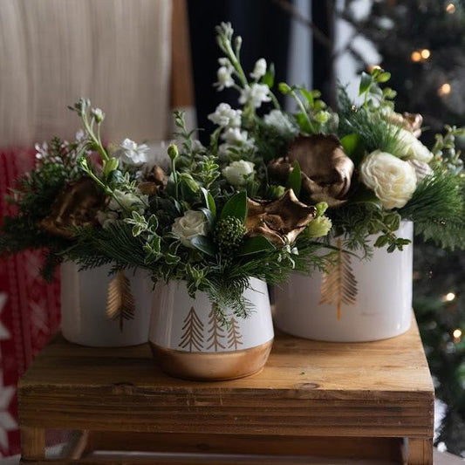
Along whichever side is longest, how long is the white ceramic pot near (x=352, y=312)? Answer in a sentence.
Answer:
The true length of the white ceramic pot near (x=352, y=312), not its pixel size, is 15.8 centimeters.
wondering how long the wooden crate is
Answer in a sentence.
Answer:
The physical length of the wooden crate comes to roughly 41.9 centimeters.
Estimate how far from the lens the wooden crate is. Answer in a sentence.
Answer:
The wooden crate sits 111.1 centimeters from the camera.
